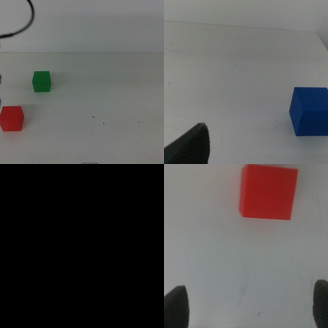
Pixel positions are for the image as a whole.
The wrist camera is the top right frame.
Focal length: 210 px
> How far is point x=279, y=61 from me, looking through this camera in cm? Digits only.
46.9
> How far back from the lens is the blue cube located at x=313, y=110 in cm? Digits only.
26.4
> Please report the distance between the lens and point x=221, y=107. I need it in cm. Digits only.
33.9
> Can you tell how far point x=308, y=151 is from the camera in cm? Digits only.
27.8
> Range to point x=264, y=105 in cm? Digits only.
34.6
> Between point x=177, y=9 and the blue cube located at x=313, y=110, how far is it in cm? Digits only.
50.2
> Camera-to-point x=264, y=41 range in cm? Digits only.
55.0
